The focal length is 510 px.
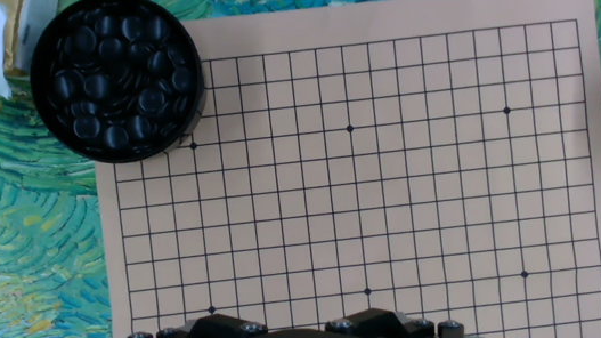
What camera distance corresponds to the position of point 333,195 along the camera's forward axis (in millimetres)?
446

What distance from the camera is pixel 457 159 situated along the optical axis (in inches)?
17.65

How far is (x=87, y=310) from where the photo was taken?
0.443 metres

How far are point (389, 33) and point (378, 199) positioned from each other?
143mm

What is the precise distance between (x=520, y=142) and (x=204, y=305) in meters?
0.308

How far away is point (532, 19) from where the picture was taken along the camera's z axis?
45.0 cm

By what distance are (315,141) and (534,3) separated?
22.2 centimetres

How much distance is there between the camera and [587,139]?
0.450 metres

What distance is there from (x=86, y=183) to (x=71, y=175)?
14 millimetres

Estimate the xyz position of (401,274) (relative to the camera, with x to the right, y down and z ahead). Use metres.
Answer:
(0.089, 0.092, 0.447)

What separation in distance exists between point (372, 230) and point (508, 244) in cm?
11.9

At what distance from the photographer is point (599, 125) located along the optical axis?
0.450m

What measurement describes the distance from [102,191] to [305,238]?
0.179m

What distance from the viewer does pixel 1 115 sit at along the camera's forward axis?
1.447ft

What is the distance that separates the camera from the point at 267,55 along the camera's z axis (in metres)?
0.447

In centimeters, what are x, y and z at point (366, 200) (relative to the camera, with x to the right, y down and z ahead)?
(5.8, 2.7, 44.7)

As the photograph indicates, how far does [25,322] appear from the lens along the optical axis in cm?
44.2

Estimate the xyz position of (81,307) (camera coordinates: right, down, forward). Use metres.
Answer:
(-0.189, 0.120, 0.443)
